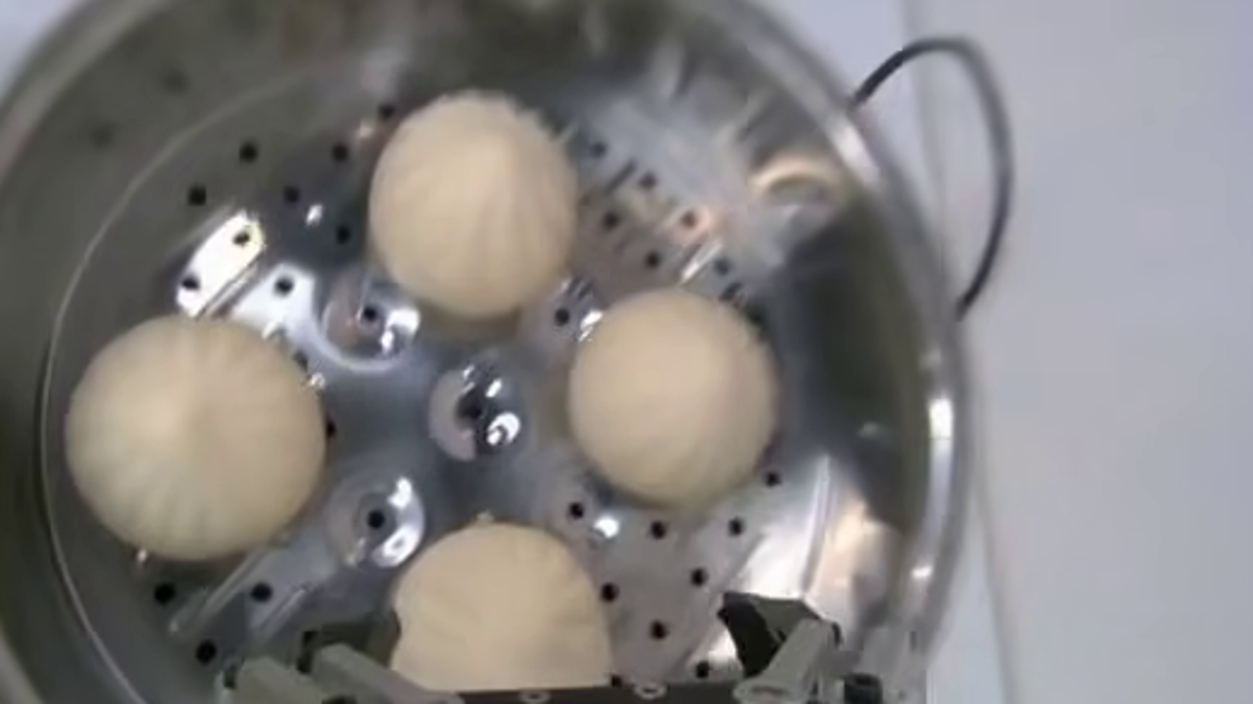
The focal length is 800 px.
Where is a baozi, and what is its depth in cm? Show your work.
Location: (497, 608)
Edges: (395, 606), (601, 606)
Size in the image = 601 - 395 = 206 px
Actual size ≈ 6.7 cm
Distance = focal length × actual size / size in the image = 800 × 6.7 / 206 = 26.0 cm
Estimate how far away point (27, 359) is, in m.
0.24
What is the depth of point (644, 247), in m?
0.31
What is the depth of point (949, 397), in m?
0.24
